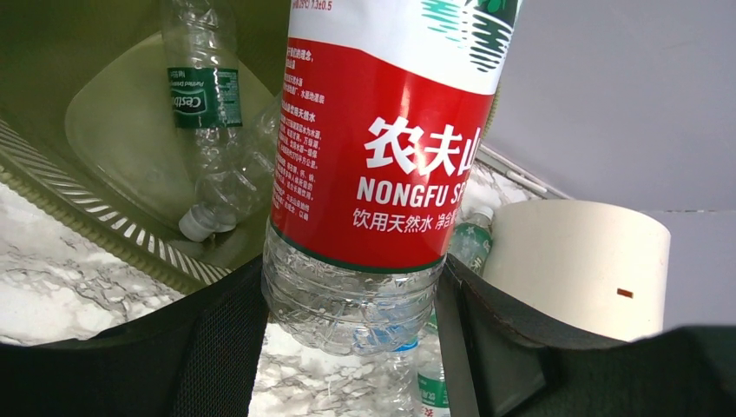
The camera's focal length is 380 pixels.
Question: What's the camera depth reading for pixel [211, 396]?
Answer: approx. 86 millimetres

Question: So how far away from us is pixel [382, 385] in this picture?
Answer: approx. 553 millimetres

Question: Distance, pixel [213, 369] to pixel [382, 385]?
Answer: approx. 516 millimetres

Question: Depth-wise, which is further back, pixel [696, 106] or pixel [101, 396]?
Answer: pixel [696, 106]

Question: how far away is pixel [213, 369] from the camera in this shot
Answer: approx. 87 millimetres

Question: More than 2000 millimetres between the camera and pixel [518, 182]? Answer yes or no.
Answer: no

